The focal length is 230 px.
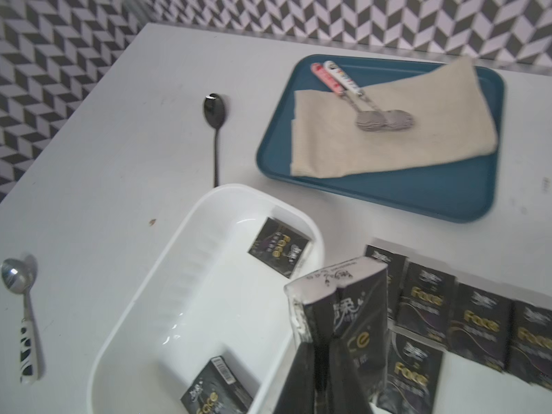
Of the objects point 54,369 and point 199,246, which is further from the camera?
point 54,369

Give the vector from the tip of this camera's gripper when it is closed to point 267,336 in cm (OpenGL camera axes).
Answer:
(-2.1, -7.7, -15.6)

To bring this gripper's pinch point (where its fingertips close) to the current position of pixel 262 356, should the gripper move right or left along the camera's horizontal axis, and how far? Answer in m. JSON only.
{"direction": "left", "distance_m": 0.026}

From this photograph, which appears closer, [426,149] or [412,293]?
[412,293]

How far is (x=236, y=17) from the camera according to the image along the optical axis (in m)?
0.47

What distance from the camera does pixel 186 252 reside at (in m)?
0.27

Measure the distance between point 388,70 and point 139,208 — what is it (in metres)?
0.41

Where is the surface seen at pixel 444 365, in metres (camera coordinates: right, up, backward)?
(0.159, -0.140, -0.194)

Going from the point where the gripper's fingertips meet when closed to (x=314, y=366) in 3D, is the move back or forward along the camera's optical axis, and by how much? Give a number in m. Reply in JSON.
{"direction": "back", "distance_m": 0.021}

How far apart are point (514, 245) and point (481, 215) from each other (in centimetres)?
4.3

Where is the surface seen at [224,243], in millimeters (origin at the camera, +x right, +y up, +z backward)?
(-63, -44, -306)

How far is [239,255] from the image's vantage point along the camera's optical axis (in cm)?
29.3

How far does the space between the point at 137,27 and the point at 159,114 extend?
0.33 m

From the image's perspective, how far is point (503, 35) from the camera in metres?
0.28

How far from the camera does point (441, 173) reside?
251 millimetres

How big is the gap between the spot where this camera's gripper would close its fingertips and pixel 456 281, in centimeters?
19.3

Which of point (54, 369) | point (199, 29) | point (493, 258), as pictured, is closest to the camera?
point (493, 258)

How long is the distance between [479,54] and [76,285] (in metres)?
0.66

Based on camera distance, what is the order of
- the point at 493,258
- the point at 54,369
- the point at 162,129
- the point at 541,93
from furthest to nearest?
the point at 162,129
the point at 54,369
the point at 541,93
the point at 493,258

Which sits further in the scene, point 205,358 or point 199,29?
point 199,29

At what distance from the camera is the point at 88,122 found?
0.50 meters

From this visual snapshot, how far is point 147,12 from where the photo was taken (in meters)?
0.58

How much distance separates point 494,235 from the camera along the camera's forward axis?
218 millimetres

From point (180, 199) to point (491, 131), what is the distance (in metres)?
0.40

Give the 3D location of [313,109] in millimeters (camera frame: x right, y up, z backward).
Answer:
(54, 124, -318)

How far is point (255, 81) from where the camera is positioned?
0.41 m

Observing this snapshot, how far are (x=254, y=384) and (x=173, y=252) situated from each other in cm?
15.2
